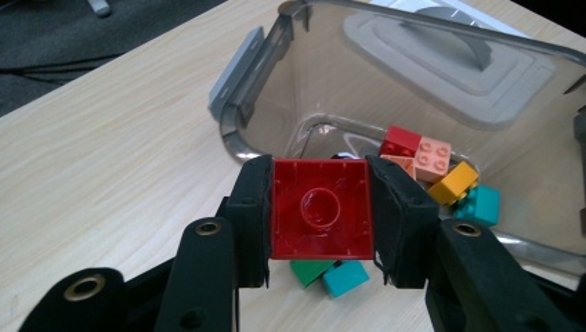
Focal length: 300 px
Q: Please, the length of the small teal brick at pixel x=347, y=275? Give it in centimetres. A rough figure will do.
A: 3
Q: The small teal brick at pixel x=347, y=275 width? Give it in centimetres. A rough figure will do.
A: 2
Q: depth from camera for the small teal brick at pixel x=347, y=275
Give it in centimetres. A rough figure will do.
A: 24
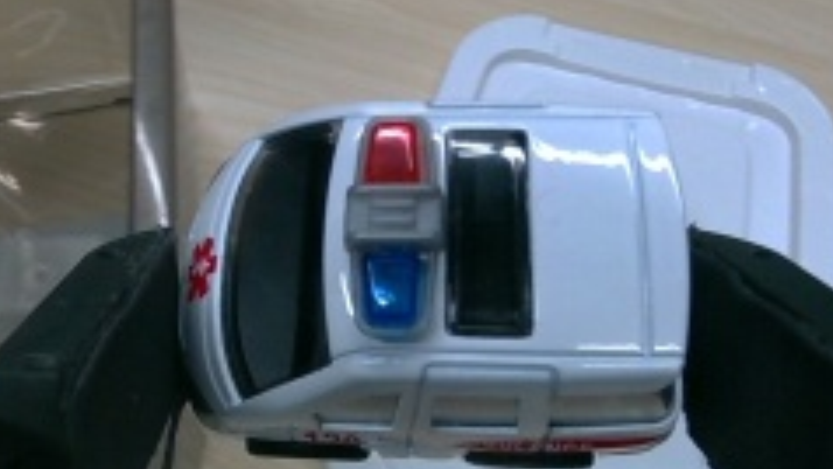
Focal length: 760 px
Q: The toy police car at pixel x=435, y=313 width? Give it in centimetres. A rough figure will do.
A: 6
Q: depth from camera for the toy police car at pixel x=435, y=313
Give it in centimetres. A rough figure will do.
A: 8
